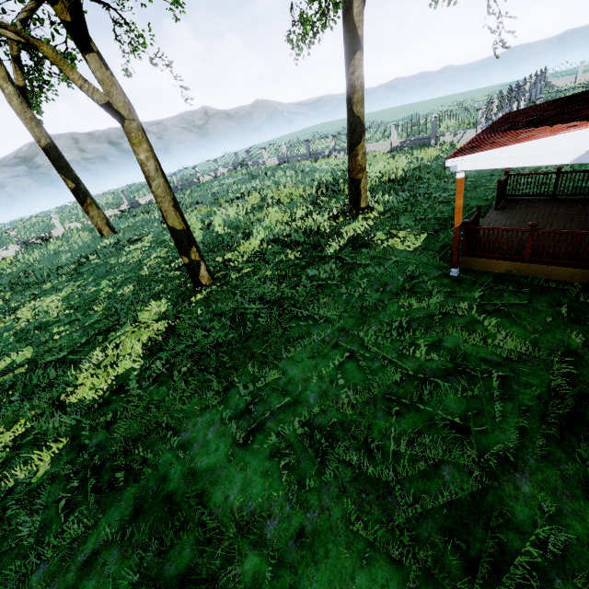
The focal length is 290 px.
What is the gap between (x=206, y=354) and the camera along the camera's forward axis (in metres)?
7.96

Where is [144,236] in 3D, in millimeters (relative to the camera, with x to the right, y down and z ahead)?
(-10562, -4037, 20672)

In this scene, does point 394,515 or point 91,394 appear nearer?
point 394,515

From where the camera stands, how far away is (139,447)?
5.85 meters

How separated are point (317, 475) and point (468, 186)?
14.7 meters

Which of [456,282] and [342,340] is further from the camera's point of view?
[456,282]

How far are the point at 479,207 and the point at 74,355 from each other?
13289 millimetres

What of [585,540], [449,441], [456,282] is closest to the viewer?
[585,540]

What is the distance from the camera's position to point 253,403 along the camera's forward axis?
6215 millimetres

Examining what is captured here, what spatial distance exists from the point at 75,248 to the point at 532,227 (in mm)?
25243

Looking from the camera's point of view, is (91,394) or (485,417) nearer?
(485,417)

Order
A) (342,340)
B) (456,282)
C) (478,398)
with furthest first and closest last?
(456,282) > (342,340) > (478,398)

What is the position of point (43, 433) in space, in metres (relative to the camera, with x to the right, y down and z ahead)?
(-5.79, 3.22, 6.80)

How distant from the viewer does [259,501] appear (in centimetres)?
458

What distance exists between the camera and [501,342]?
19.7ft

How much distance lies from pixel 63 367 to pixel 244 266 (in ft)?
22.5

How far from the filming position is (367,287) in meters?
8.91

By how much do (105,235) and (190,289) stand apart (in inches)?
610

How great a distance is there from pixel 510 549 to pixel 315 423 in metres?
2.95

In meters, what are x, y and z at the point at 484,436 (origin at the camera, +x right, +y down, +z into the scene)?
(2.99, 2.24, 4.63)

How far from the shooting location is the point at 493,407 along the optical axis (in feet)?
16.4

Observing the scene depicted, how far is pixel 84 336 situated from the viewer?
10.4 metres

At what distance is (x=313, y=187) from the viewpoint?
800 inches
